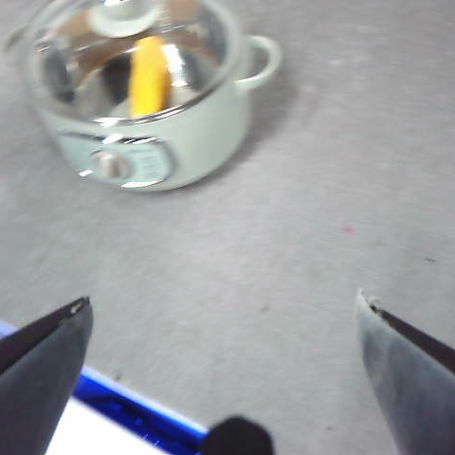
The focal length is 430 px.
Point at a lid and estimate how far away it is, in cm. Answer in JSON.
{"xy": [111, 62], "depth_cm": 51.2}
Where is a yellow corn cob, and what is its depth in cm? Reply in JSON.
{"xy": [151, 81], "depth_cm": 49.6}
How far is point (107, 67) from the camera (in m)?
0.51
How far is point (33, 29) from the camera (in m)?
0.45
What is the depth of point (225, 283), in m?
0.46
